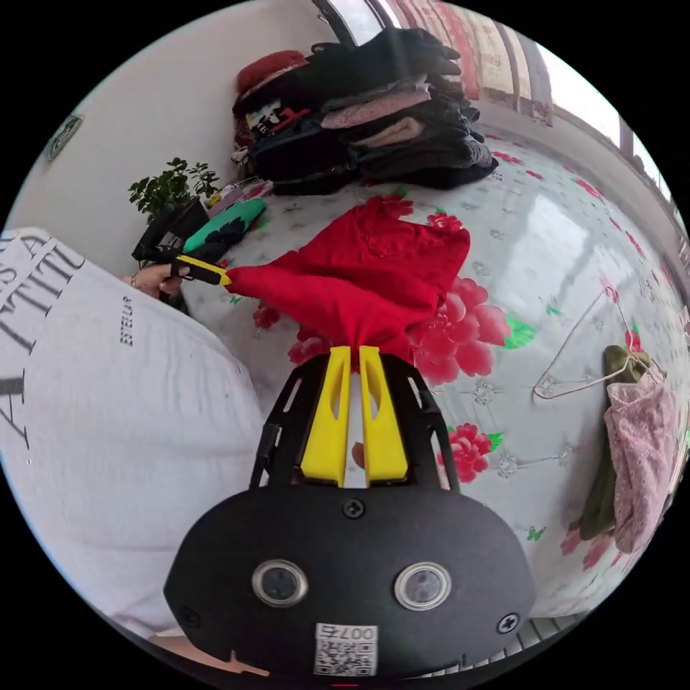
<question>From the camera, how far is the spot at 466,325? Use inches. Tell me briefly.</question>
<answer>11.1 inches from the camera.</answer>
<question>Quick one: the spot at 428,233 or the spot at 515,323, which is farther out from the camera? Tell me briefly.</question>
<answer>I'd go with the spot at 428,233.</answer>
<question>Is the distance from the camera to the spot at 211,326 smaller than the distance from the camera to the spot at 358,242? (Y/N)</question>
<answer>N</answer>
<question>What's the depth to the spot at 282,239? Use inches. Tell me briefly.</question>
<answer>Its depth is about 19.5 inches.</answer>
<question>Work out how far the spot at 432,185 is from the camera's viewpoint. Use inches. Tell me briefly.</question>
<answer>Somewhere near 16.8 inches.</answer>
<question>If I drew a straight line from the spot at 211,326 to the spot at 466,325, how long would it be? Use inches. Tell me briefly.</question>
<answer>21.7 inches or so.</answer>
